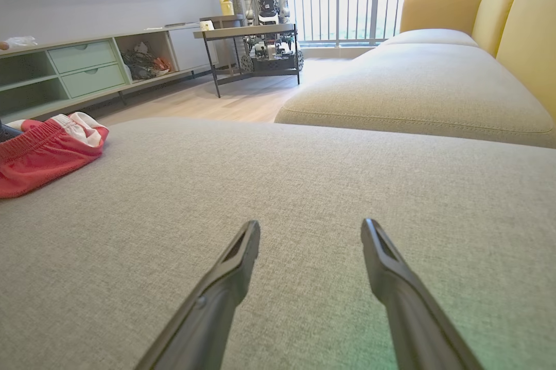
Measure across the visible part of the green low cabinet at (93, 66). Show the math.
Physical span ≈ 38.1 cm
Edges: (89, 39), (98, 97)
Span in the image = √((98 − 89)² + (97 − 39)²) = 59 px
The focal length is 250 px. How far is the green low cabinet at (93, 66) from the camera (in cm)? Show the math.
Depth = focal length × physical span ÷ span in the image = 250 × 38.1 ÷ 59 = 161.4 cm
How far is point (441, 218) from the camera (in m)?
0.16
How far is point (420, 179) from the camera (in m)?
0.20
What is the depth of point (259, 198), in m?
0.19
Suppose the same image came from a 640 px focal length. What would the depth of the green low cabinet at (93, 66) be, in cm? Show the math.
Depth = focal length × physical span ÷ span in the image = 640 × 38.1 ÷ 59 = 413.3 cm
